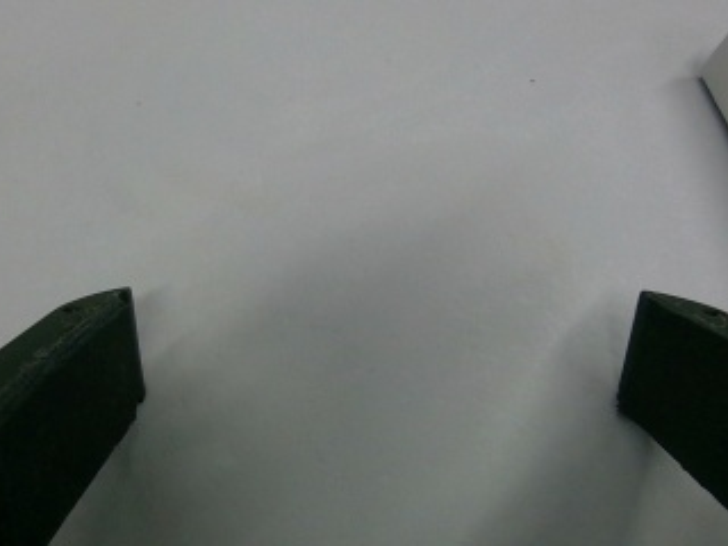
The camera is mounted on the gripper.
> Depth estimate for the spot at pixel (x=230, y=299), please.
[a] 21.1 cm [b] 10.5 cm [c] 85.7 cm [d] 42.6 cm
b
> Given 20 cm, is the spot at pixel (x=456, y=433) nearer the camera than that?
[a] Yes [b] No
a
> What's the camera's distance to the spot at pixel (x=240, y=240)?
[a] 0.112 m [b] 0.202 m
a
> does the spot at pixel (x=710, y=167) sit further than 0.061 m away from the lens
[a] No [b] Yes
b
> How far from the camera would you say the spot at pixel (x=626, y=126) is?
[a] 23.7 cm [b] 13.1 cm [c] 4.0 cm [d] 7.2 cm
b
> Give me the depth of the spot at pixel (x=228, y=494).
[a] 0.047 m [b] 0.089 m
b
